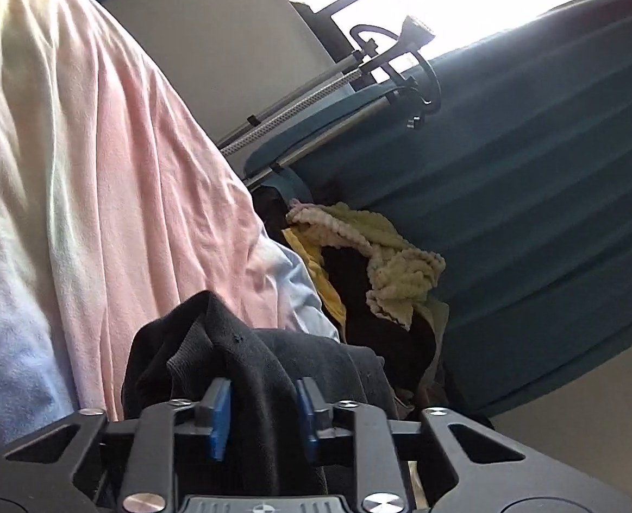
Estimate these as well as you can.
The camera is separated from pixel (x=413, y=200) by 154.2 cm.
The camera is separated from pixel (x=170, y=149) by 36.7 cm.
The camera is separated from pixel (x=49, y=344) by 17.1 cm.
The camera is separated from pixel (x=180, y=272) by 30.7 cm.
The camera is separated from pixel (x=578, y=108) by 131.6 cm.
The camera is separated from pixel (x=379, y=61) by 109.3 cm.
